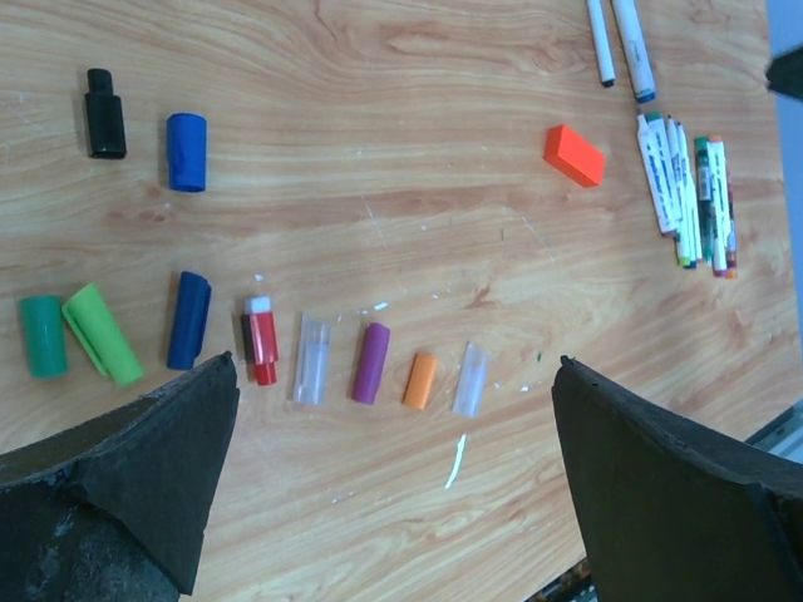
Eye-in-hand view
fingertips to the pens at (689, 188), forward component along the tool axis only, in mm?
around 306 millimeters
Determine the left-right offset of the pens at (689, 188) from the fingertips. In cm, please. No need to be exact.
right 26 centimeters
